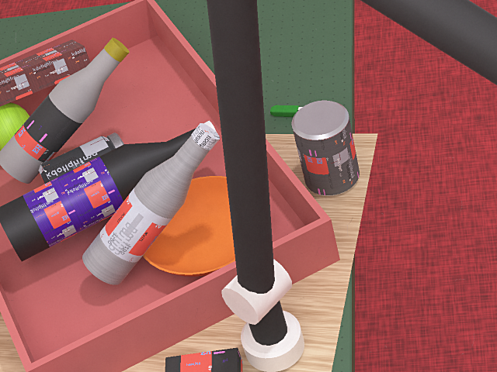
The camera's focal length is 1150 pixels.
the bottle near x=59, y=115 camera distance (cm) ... 154
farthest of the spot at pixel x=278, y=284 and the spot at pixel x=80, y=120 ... spot at pixel x=80, y=120
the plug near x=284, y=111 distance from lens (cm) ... 164
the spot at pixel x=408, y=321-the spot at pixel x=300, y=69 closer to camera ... spot at pixel x=300, y=69
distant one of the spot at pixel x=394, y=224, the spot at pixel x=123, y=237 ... spot at pixel x=394, y=224
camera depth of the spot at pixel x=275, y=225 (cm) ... 150
